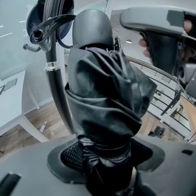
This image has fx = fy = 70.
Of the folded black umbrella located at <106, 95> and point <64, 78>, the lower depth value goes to the folded black umbrella located at <106, 95>.
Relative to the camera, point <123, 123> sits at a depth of 7.0 centimeters.
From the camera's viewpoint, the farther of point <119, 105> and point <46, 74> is point <46, 74>.
